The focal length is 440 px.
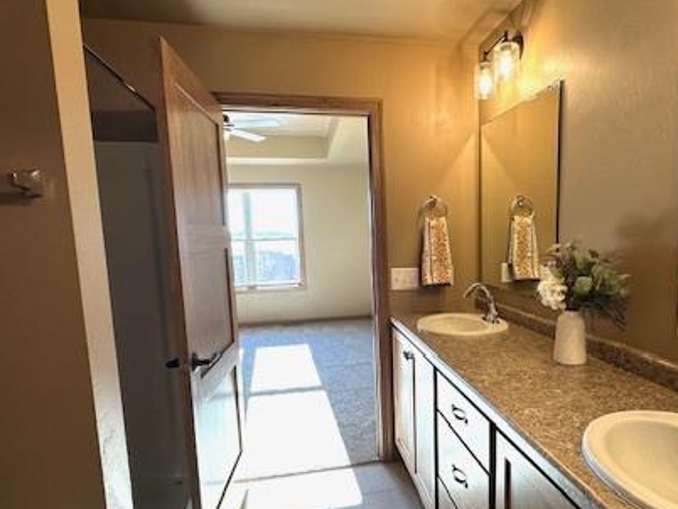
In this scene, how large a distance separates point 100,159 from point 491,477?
7.22 ft

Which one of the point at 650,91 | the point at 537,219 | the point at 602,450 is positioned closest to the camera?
the point at 602,450

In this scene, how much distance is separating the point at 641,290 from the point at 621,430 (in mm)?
604

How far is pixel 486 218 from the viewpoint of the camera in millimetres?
2507

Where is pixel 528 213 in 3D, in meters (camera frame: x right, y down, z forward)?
(0.92, -0.19, 2.02)

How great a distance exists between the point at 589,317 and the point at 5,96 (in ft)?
6.01

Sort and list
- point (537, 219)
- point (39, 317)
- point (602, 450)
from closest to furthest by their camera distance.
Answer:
1. point (602, 450)
2. point (39, 317)
3. point (537, 219)

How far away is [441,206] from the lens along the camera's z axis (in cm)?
258

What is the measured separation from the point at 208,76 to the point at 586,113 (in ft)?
6.12

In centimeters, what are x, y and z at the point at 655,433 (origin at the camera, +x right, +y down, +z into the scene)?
(75, 43, 92)

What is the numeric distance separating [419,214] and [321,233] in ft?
14.2

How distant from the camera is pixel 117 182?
2.31 metres

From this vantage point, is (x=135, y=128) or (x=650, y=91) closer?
(x=650, y=91)

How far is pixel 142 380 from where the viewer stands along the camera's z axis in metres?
2.35

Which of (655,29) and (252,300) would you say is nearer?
(655,29)

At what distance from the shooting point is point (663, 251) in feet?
4.03

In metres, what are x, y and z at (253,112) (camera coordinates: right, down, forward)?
(-0.44, -0.76, 2.54)

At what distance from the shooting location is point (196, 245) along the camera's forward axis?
1.84 metres

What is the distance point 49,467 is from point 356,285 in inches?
232

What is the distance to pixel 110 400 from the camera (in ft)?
3.91

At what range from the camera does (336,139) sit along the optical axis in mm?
5343

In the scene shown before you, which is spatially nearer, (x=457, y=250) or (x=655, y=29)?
(x=655, y=29)

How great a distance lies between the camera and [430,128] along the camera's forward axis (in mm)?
2580
